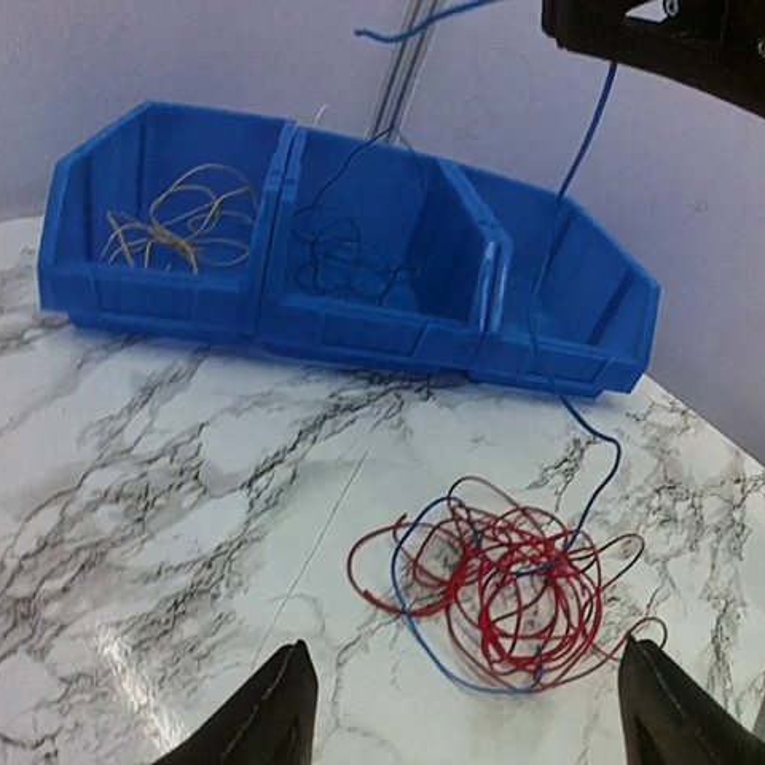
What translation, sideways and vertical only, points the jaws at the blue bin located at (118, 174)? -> Move 28.0cm left and 10.2cm up to align with the blue bin located at (118, 174).
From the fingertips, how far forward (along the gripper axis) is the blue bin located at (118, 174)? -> 32.9cm forward.
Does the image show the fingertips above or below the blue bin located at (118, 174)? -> In the image, the fingertips are below the blue bin located at (118, 174).
